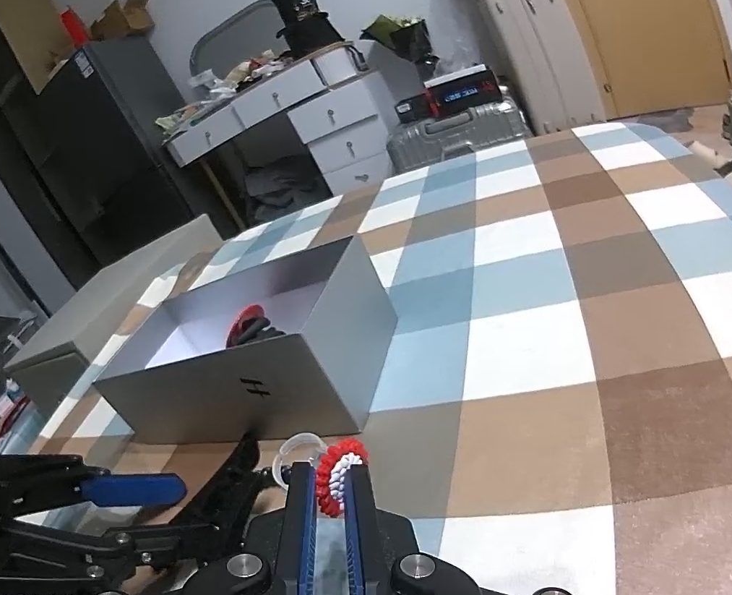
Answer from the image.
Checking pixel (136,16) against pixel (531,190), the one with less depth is pixel (531,190).
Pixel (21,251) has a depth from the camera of 246 cm.
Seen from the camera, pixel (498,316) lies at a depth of 24 cm.
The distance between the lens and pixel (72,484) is 18 cm.
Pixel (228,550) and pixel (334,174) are 177 cm apart.
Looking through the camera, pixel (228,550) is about 17 cm away.
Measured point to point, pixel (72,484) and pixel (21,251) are 325 cm apart.
